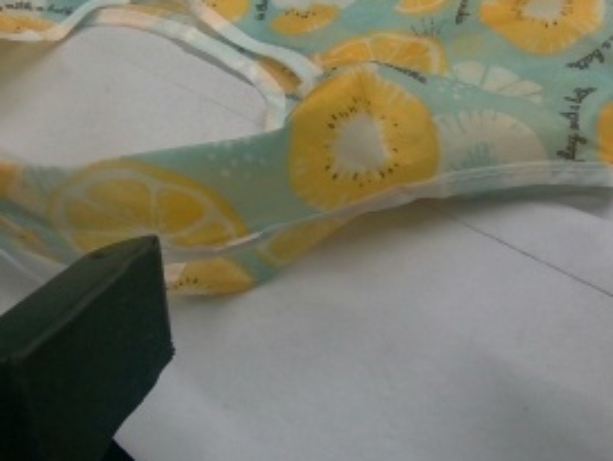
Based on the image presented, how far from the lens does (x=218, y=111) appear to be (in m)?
0.203

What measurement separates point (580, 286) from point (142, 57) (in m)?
0.206

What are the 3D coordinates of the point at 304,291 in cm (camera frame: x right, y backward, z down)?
(0.0, -15.5, 1.9)

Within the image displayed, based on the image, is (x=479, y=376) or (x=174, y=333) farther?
(x=174, y=333)

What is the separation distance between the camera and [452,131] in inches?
5.50

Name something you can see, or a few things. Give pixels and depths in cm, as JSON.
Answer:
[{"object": "lemon slices", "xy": [364, 138], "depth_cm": 13.3}]

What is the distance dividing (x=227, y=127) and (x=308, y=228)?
75 millimetres

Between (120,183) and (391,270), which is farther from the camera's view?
(391,270)

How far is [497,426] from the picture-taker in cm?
12.4

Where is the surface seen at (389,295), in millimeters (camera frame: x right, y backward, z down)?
(26, -148, 20)

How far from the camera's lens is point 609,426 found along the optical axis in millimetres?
117

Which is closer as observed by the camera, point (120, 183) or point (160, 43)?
point (120, 183)

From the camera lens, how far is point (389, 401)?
13.3 centimetres

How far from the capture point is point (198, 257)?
14.0 cm

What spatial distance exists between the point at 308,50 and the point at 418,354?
0.139 m

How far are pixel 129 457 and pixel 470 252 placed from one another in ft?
0.375

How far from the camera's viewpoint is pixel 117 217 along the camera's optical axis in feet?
0.427

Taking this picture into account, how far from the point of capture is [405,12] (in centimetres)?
21.4
